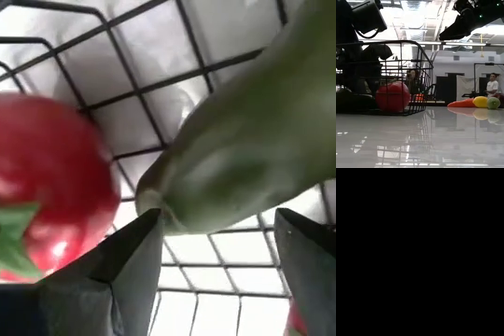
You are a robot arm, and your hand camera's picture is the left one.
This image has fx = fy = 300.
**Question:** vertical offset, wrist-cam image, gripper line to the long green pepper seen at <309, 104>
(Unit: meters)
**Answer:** Up 0.044 m.

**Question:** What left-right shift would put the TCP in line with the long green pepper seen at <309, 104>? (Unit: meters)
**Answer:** Right 0.024 m.

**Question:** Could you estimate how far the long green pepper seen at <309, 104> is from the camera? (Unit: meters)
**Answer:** About 0.087 m.

